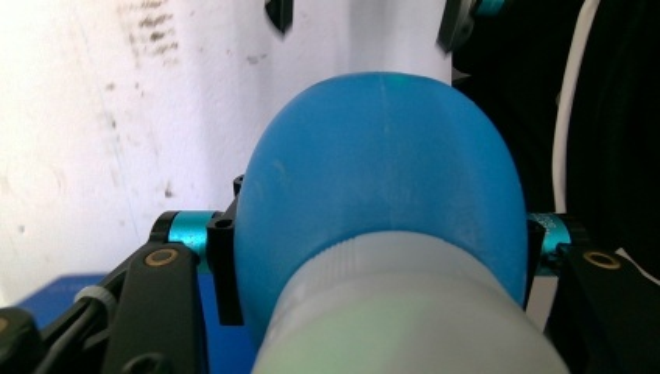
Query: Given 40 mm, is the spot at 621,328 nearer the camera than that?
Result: No
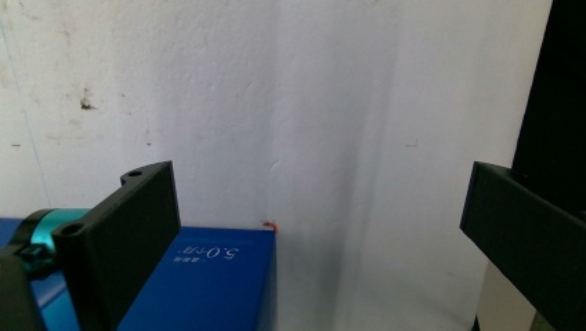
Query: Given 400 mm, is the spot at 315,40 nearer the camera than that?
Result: Yes
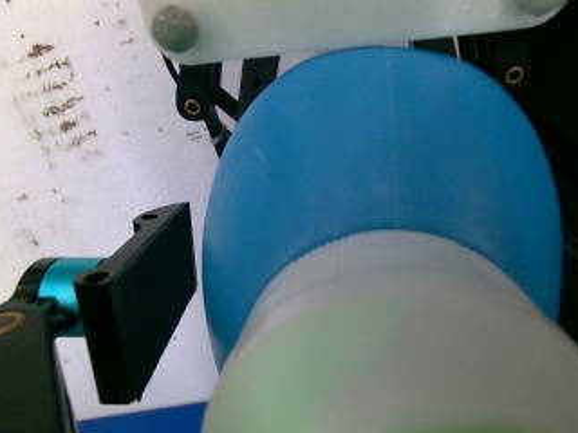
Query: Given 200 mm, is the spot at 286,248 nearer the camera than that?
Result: Yes
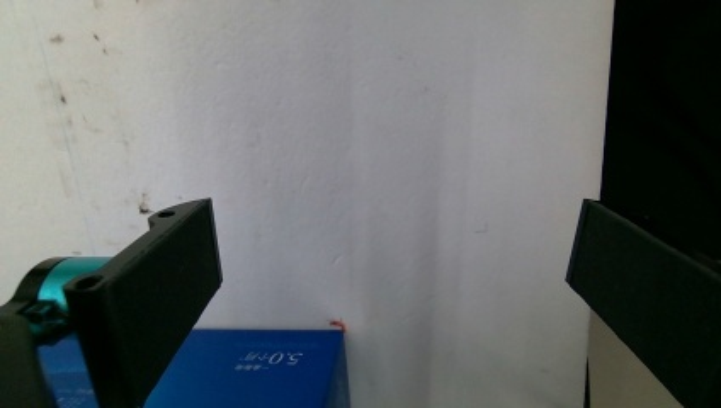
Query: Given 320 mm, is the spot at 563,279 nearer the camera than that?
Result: Yes
